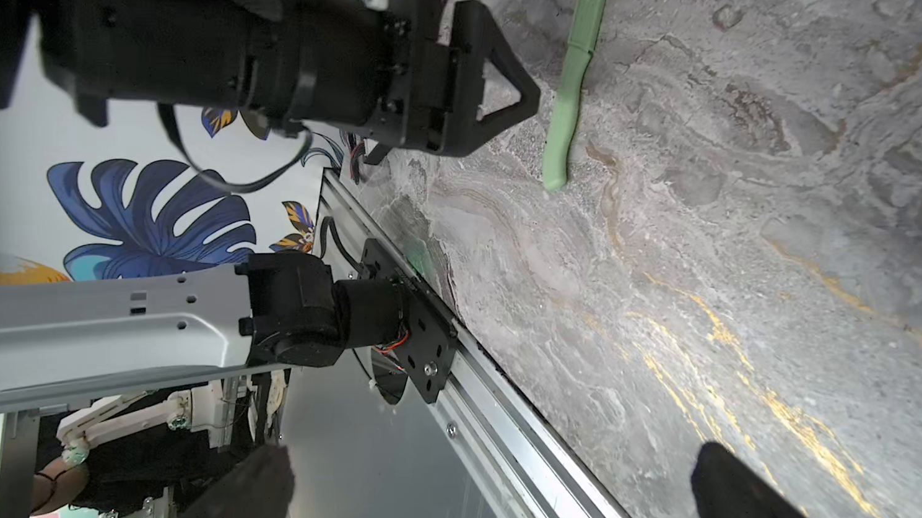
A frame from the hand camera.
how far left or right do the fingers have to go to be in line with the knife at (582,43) Right by 54 millimetres
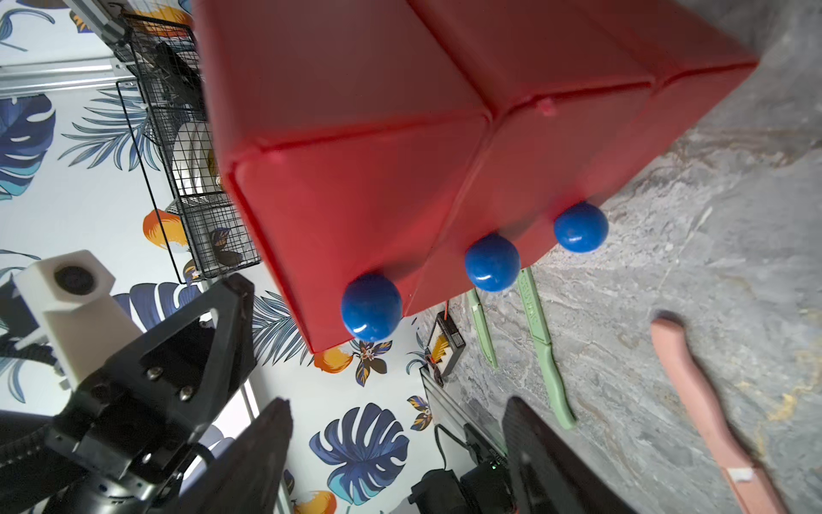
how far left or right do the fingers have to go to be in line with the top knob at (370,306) Left by 14 millimetres
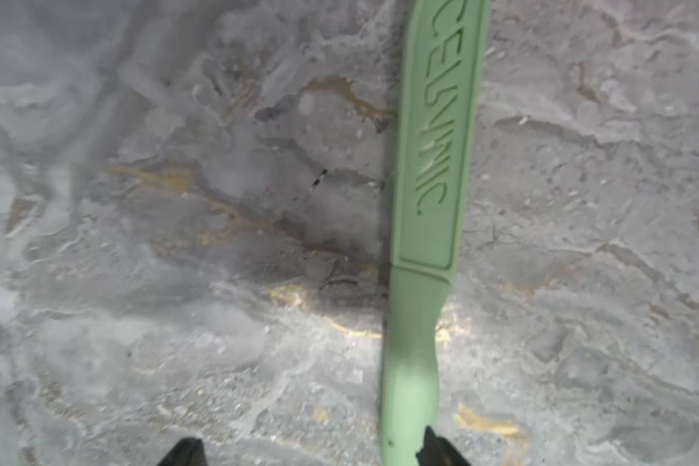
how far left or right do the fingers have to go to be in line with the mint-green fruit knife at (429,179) Right by 33 millimetres
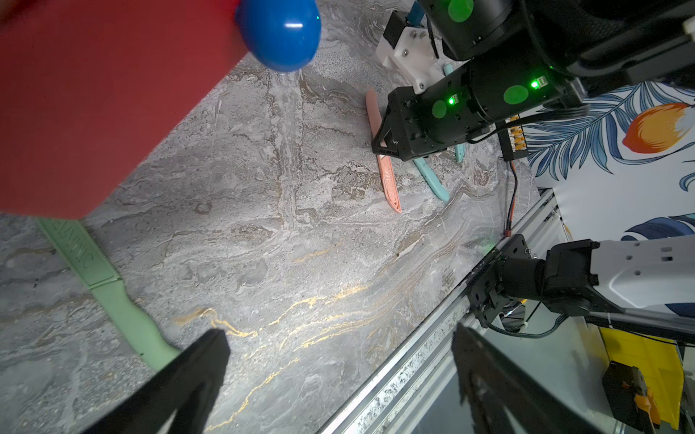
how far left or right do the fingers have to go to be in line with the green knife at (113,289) Left by 180 millimetres
